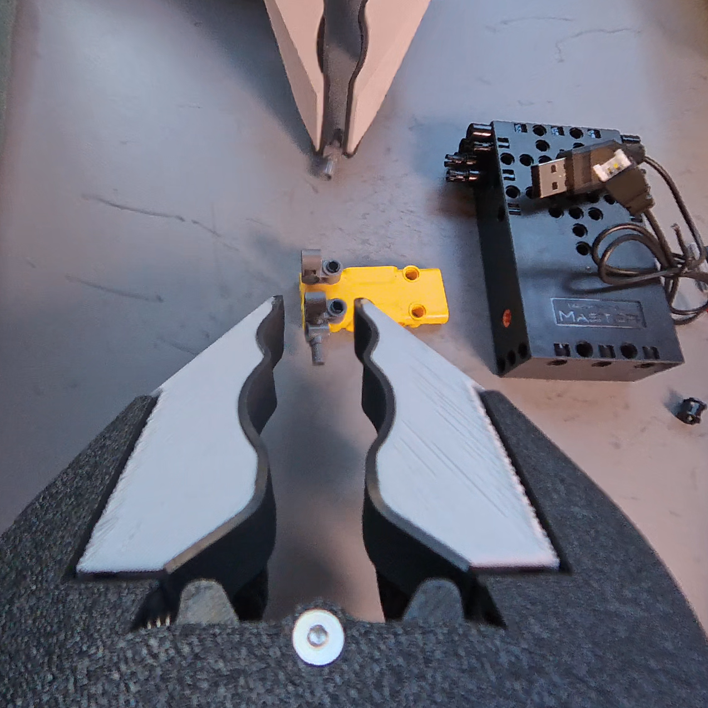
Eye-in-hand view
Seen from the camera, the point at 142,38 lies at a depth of 8.1 inches.
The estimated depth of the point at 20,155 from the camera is 6.9 inches.
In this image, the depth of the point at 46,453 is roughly 5.6 inches.
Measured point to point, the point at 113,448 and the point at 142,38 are 8.6 inches apart.
